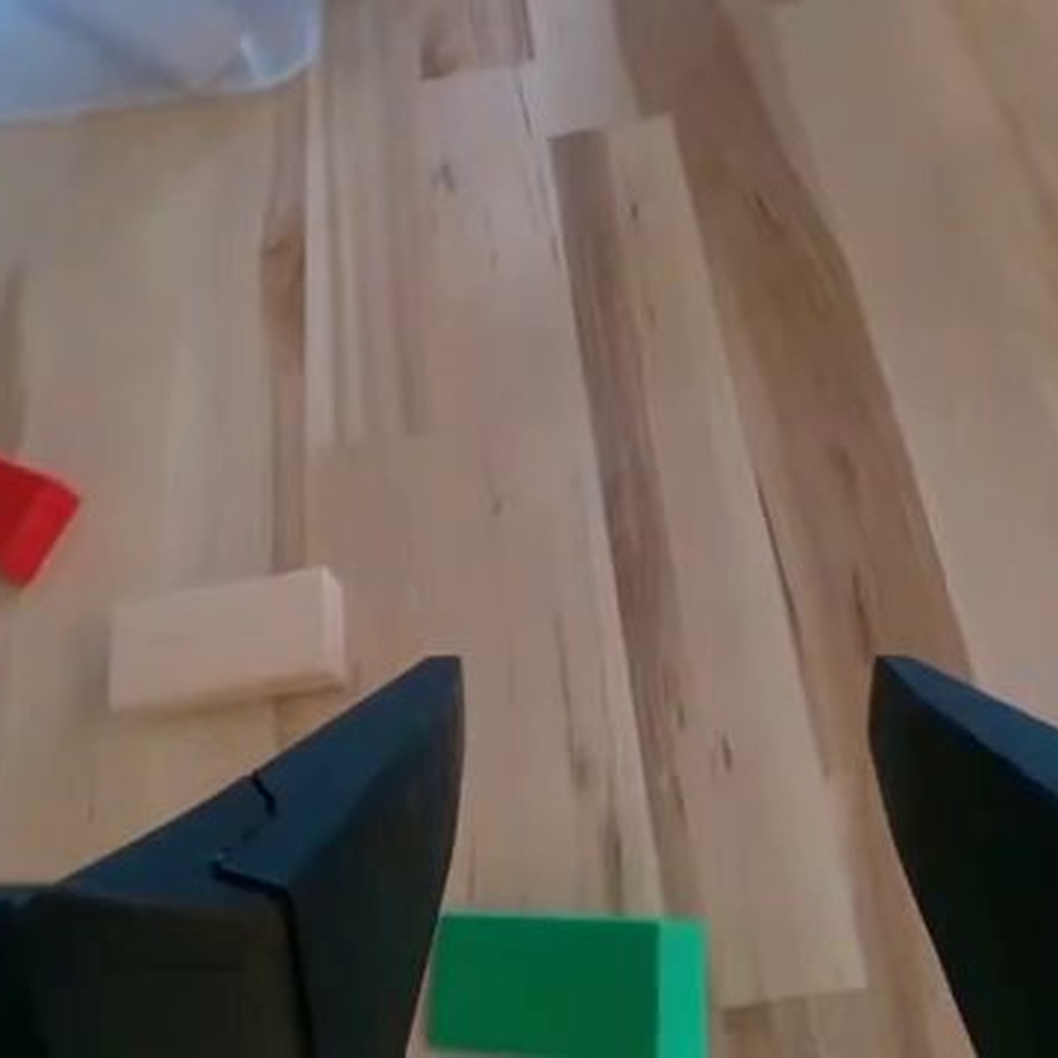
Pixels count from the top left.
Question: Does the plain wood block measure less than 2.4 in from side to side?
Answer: yes

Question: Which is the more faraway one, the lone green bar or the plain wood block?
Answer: That's the plain wood block.

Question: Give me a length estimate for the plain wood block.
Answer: About 2.5 in, I think.

